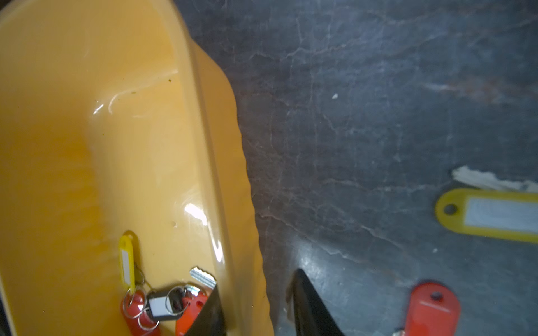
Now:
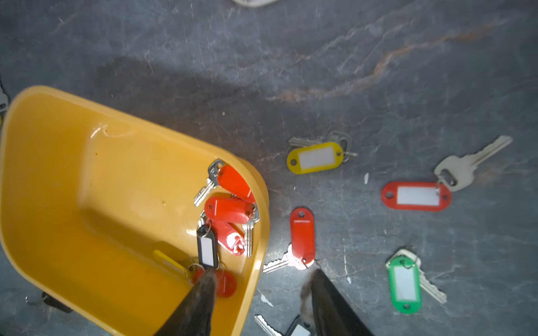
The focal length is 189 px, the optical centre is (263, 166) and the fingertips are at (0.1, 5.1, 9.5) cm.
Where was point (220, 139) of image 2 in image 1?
[317, 138]
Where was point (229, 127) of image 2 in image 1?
[340, 122]
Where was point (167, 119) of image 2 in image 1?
[235, 85]
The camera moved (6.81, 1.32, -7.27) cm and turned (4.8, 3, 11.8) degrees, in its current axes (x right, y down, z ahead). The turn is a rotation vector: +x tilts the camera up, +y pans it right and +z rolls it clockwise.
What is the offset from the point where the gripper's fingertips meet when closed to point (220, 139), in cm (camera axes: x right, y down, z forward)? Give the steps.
Match in image 1: (317, 138)
Lens distortion: small
With the camera's turn undone = (317, 138) rotated by (-4.8, -3, -11.8) degrees = (301, 145)
Shift in x = 301 - 220 = 81 px
Pixels from centre = 301 - 263 = 38 px
Depth = (focal length · move right - pixels from centre · move ahead) / shift = (189 · 6.81 - 38 · (-7.27)) / 81 = (1287.09 - (-276.26)) / 81 = 1563.35 / 81 = 19.3 cm
Right of the camera ≈ -4.5 cm
Down from the camera ≈ -2.6 cm
From the fingertips = (right, down, depth) - fingertips = (-4.5, -2.6, 19.3) - (0.1, 5.1, 9.5) = (-4.6, -7.7, 9.8) cm
Between the fingers? no
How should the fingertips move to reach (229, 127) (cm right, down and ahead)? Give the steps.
Match in image 1: (340, 122)
Lens distortion: small
With the camera's turn undone = (340, 122) rotated by (-4.8, -3, -11.8) degrees = (319, 126)
Shift in x = 319 - 229 = 90 px
Pixels from centre = 319 - 263 = 56 px
Depth = (focal length · move right - pixels from centre · move ahead) / shift = (189 · 6.81 - 56 · (-7.27)) / 90 = (1287.09 - (-407.12)) / 90 = 1694.21 / 90 = 18.8 cm
Right of the camera ≈ -3.4 cm
Down from the camera ≈ -3.7 cm
From the fingertips = (right, down, depth) - fingertips = (-3.4, -3.7, 18.8) - (0.1, 5.1, 9.5) = (-3.5, -8.8, 9.3) cm
Between the fingers? no
